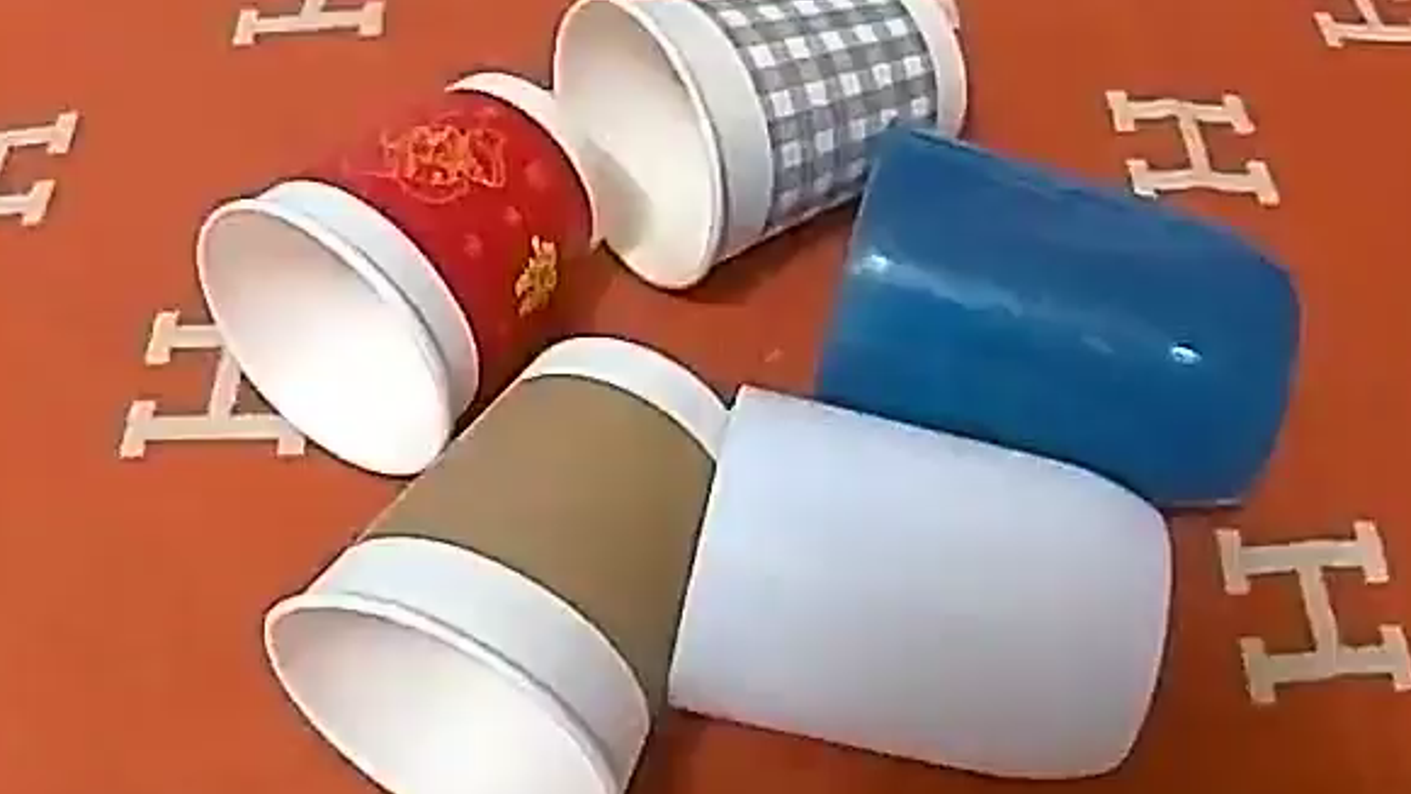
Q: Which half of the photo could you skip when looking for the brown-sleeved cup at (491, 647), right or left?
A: Right.
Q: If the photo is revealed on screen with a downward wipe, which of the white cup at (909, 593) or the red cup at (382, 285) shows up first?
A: The red cup.
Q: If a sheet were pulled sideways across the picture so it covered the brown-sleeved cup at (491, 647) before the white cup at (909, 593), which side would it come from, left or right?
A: Left.
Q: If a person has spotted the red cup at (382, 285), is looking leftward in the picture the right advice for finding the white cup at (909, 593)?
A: No.
